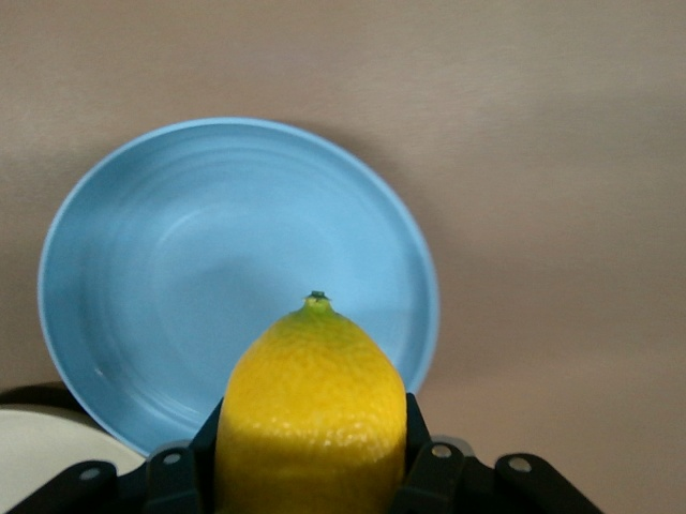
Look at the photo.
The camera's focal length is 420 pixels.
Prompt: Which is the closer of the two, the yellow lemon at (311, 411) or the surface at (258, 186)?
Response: yellow lemon at (311, 411)

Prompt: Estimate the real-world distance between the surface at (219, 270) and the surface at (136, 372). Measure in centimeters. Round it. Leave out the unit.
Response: 8

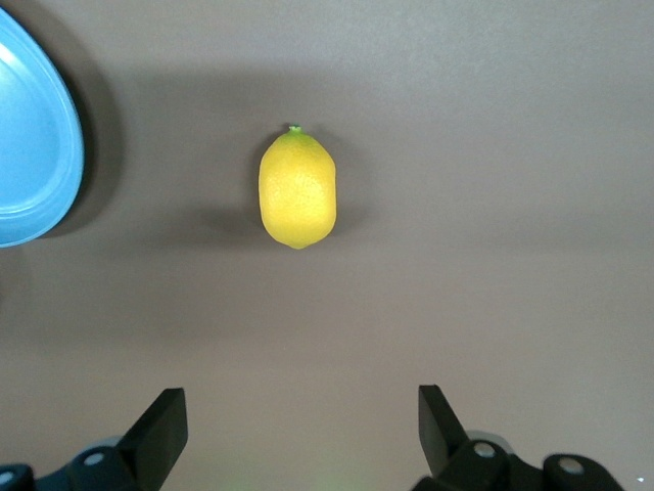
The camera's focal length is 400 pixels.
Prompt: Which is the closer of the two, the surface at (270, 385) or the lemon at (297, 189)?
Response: lemon at (297, 189)

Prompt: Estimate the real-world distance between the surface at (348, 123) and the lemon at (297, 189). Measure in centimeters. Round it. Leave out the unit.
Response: 8

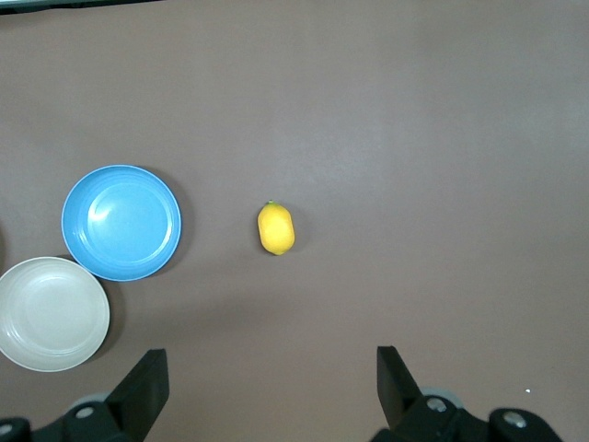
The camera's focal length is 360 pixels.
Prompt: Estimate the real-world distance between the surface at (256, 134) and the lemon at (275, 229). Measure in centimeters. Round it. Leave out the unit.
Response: 18

